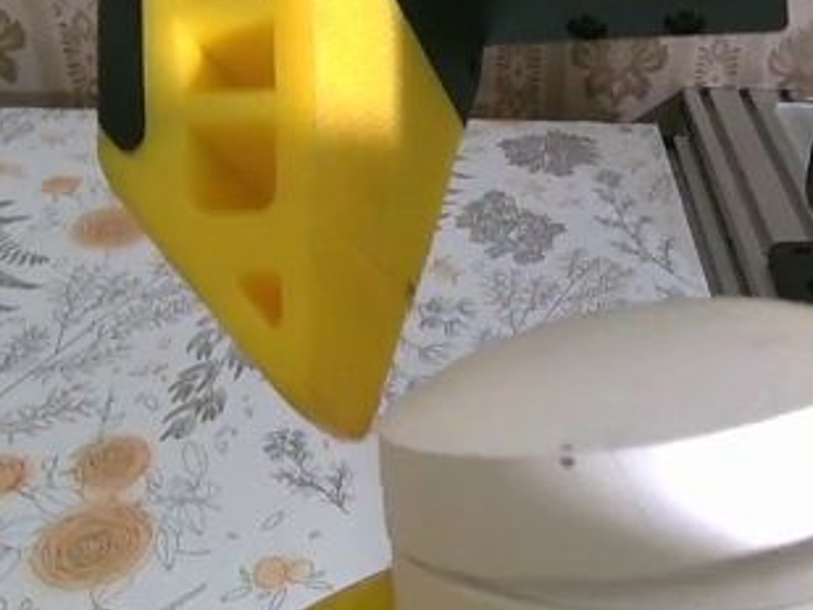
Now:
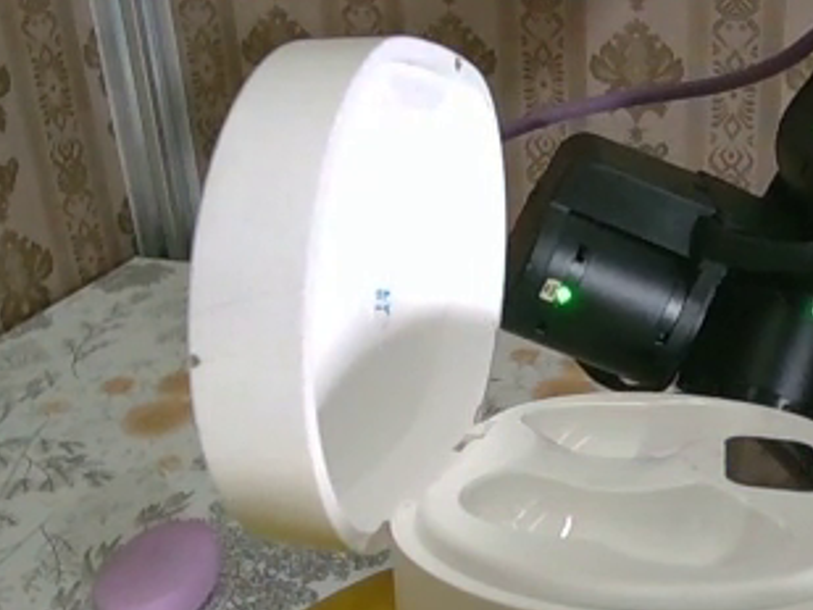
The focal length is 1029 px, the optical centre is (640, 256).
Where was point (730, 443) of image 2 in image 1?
moved
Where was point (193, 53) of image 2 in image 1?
out of view
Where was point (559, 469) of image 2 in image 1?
moved
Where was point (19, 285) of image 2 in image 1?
out of view
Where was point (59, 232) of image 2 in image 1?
out of view
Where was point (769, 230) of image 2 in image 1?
moved
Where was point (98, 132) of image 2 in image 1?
out of view
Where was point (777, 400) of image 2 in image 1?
hidden
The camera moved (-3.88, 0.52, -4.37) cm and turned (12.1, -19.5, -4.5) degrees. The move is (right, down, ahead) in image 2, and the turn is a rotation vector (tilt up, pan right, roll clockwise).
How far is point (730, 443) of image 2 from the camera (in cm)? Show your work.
Same point in image 1: it moved, so can't triangulate
Estimated depth ≈ 9.3 cm
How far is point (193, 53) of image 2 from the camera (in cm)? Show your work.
Same point in image 1: out of view, so can't triangulate
Estimated depth ≈ 81.1 cm
